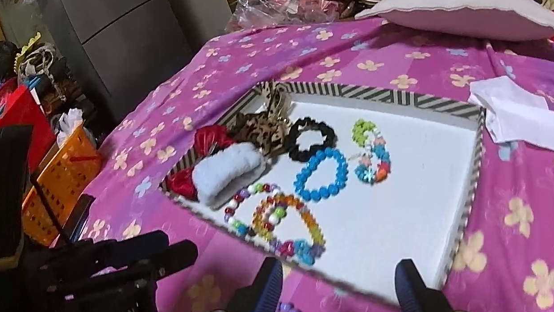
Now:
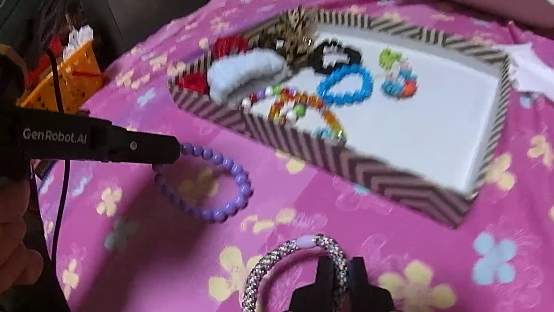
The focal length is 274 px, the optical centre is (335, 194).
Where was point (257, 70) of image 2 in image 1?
[236, 171]
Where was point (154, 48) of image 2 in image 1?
[143, 121]
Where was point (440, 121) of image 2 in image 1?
[413, 205]
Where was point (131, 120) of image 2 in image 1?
[133, 215]
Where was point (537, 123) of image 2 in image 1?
[516, 181]
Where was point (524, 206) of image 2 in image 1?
[495, 286]
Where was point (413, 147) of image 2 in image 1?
[386, 242]
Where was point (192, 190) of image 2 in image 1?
[200, 295]
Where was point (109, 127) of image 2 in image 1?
moved
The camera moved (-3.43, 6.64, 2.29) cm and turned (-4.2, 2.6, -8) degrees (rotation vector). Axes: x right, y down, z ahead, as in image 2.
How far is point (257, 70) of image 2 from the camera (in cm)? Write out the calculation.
Match in image 1: (236, 171)
Lens distortion: too large to triangulate
Depth by eye ≈ 25.2 cm
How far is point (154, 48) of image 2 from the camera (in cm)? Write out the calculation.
Match in image 1: (143, 121)
Lens distortion: too large to triangulate
Depth by eye ≈ 48.7 cm
